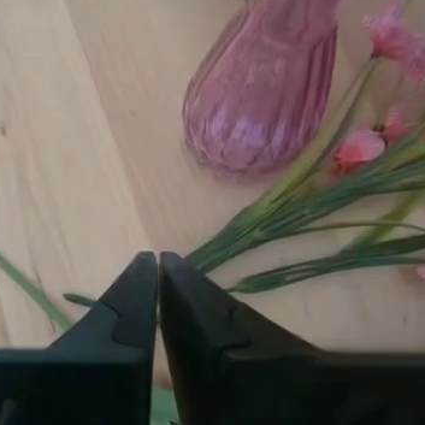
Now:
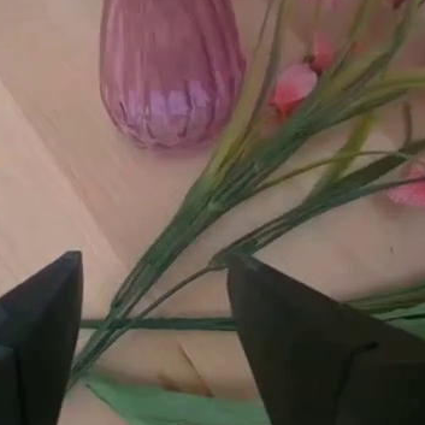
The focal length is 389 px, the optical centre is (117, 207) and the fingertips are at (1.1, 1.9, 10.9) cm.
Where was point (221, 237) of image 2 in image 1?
[254, 264]
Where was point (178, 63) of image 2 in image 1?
[275, 100]
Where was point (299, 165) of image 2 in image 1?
[342, 220]
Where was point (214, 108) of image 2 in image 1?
[287, 148]
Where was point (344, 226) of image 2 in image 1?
[369, 287]
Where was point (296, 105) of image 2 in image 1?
[358, 165]
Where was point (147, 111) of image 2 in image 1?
[227, 133]
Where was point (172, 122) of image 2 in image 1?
[247, 149]
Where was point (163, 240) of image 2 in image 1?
[203, 250]
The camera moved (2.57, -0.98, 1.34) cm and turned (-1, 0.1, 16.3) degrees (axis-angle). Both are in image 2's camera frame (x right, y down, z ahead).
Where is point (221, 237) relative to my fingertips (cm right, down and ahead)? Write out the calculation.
Match in image 1: (254, 264)
Lens distortion: small
Corrected for the turn = (254, 264) rotated by (1, -0.1, -16.3) degrees = (263, 217)
Parallax in x = 263 − 221 = 42 px
Pixels from centre = 263 − 117 = 146 px
Depth = (focal length × move right − pixels from centre × move ahead) ÷ parallax = (389 × 2.57 − 146 × 1.34) ÷ 42 = (999.73 − 195.64) ÷ 42 = 804.09 ÷ 42 = 19.1 cm
Right of the camera = (x − centre x) × depth ÷ focal length = (221 − 117) × 19.1 ÷ 389 = 5.1 cm
Down from the camera = (y − centre y) × depth ÷ focal length = (237 − 207) × 19.1 ÷ 389 = 1.5 cm
Offset = (right, down, depth) − fingertips = (5.1, 1.5, 19.1) − (1.1, 1.9, 10.9) = (4.0, -0.4, 8.2) cm
If I closed now, would that point be between the fingertips? no
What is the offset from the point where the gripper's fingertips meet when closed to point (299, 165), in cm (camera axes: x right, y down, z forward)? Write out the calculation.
Match in image 1: (342, 220)
Lens distortion: small
Corrected for the turn = (342, 220) rotated by (1, -0.1, -16.3) degrees = (335, 150)
Parallax in x = 335 − 299 = 36 px
Pixels from centre = 335 − 117 = 218 px
Depth = (focal length × move right − pixels from centre × move ahead) ÷ parallax = (389 × 2.57 − 218 × 1.34) ÷ 36 = (999.73 − 292.12) ÷ 36 = 707.61 ÷ 36 = 19.7 cm
Right of the camera = (x − centre x) × depth ÷ focal length = (299 − 117) × 19.7 ÷ 389 = 9.2 cm
Down from the camera = (y − centre y) × depth ÷ focal length = (165 − 207) × 19.7 ÷ 389 = -2.1 cm
Offset = (right, down, depth) − fingertips = (9.2, -2.1, 19.7) − (1.1, 1.9, 10.9) = (8.1, -4.0, 8.8) cm
If I closed now, would that point be between the fingertips? no
